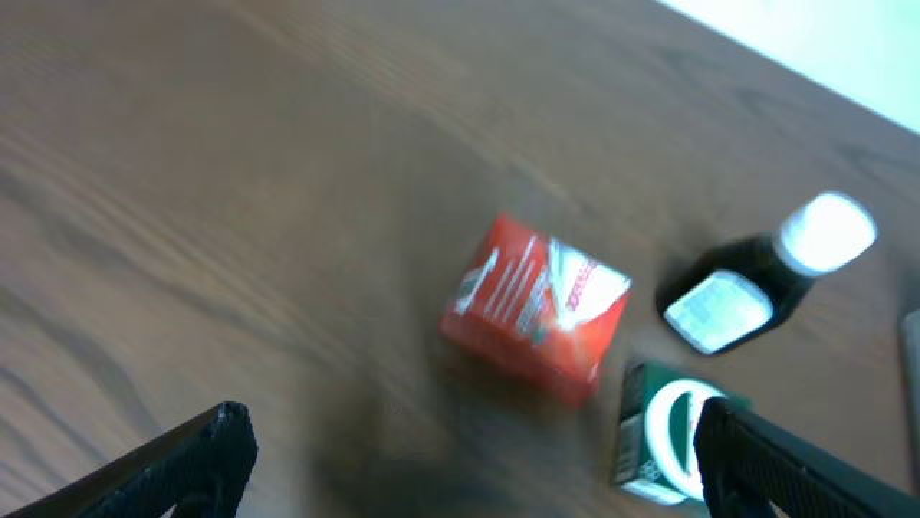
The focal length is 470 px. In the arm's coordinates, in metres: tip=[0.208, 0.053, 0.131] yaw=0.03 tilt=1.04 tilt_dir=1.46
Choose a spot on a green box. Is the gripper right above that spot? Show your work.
Green box: at (640, 476)
Going straight down, the gripper lands at: (388, 494)
Gap right in the picture ≈ 0.113 m
Gap up in the picture ≈ 0.008 m
Picture right, in the arm's axes = (cos(yaw), sin(yaw)) = (cos(0.03), sin(0.03)) = (1.000, 0.030)
Picture up, in the arm's axes = (-sin(yaw), cos(yaw)) = (-0.030, 1.000)
Move = gap right × picture right + gap up × picture up = 0.113 × (1.000, 0.030) + 0.008 × (-0.030, 1.000) = (0.113, 0.011) m
Target = tip + move = (0.208, 0.053) + (0.113, 0.011) = (0.321, 0.064) m
Distance to move = √(0.113² + 0.011²) = 0.114 m
Lined up (within 0.02 m)? 0.114 ≥ 0.02, so no
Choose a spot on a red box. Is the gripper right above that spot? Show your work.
Red box: at (532, 315)
Going straight down, the gripper lands at: (388, 494)
Gap right in the picture ≈ 0.060 m
Gap up in the picture ≈ 0.078 m
Picture right, in the arm's axes = (cos(yaw), sin(yaw)) = (cos(0.03), sin(0.03)) = (1.000, 0.030)
Picture up, in the arm's axes = (-sin(yaw), cos(yaw)) = (-0.030, 1.000)
Move = gap right × picture right + gap up × picture up = 0.060 × (1.000, 0.030) + 0.078 × (-0.030, 1.000) = (0.058, 0.080) m
Target = tip + move = (0.208, 0.053) + (0.058, 0.080) = (0.266, 0.133) m
Distance to move = √(0.058² + 0.080²) = 0.099 m
Lined up (within 0.02 m)? 0.099 ≥ 0.02, so no
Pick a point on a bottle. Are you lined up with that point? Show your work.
Bottle: at (739, 292)
Going straight down, the gripper lands at: (388, 494)
Gap right in the picture ≈ 0.164 m
Gap up in the picture ≈ 0.091 m
Picture right, in the arm's axes = (cos(yaw), sin(yaw)) = (cos(0.03), sin(0.03)) = (1.000, 0.030)
Picture up, in the arm's axes = (-sin(yaw), cos(yaw)) = (-0.030, 1.000)
Move = gap right × picture right + gap up × picture up = 0.164 × (1.000, 0.030) + 0.091 × (-0.030, 1.000) = (0.161, 0.096) m
Target = tip + move = (0.208, 0.053) + (0.161, 0.096) = (0.369, 0.149) m
Distance to move = √(0.161² + 0.096²) = 0.187 m
Lined up (within 0.02 m)? 0.187 ≥ 0.02, so no
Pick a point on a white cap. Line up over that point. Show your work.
White cap: at (825, 235)
Going straight down, the gripper lands at: (388, 494)
Gap right in the picture ≈ 0.170 m
Gap up in the picture ≈ 0.095 m
Picture right, in the arm's axes = (cos(yaw), sin(yaw)) = (cos(0.03), sin(0.03)) = (1.000, 0.030)
Picture up, in the arm's axes = (-sin(yaw), cos(yaw)) = (-0.030, 1.000)
Move = gap right × picture right + gap up × picture up = 0.170 × (1.000, 0.030) + 0.095 × (-0.030, 1.000) = (0.167, 0.100) m
Target = tip + move = (0.208, 0.053) + (0.167, 0.100) = (0.375, 0.153) m
Distance to move = √(0.167² + 0.100²) = 0.195 m
Already lined up (within 0.02 m)? 0.195 ≥ 0.02, so no
